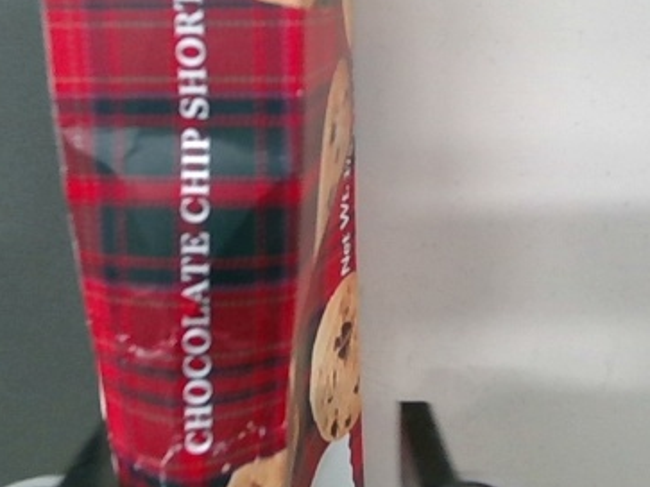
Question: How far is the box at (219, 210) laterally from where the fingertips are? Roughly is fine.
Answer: 2 mm left

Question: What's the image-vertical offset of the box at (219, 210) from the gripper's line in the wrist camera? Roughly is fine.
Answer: 61 mm up

